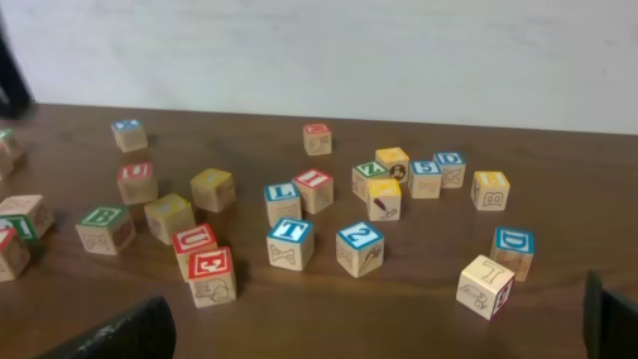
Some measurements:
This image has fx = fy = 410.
Which way, rightward or leftward in the camera's view, must the cow cube at pixel <291, 238> be slid to knock into the red-lettered cube at pixel <192, 242>?
leftward
Camera's view: is rightward or leftward the way to push the red-lettered cube at pixel <192, 242> so it ends up touching the cow cube at pixel <291, 238>?
rightward
